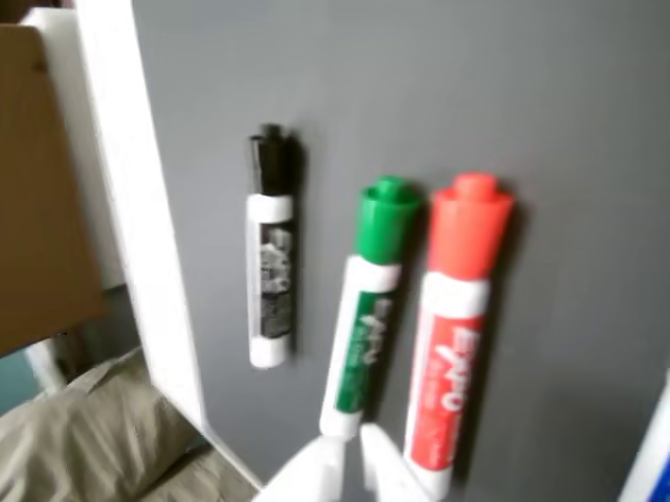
Input: Estimate the distance from the camera to the red marker at (459, 331). Give it in centimeters. Leave out the unit.
Output: 9.9
Input: What distance is the black marker at (270, 245) from the camera at in centimeters? Leave out the unit.
Output: 15.7
Input: Tell me if the green marker at (370, 302) is farther away than the point at (605, 80). True or false?
Output: true
Input: Tell me how far into the scene the point at (646, 453) sits, measured from the camera. Give it in centimeters. Leave out the unit.
Output: 8.9
Input: What's the distance between the green marker at (370, 302) and the point at (635, 161) in centimeters? Leave out the unit.
Output: 7.7
Input: Compare the depth of the point at (227, 46) and the point at (336, 73). Which is farther?
Output: point at (227, 46)
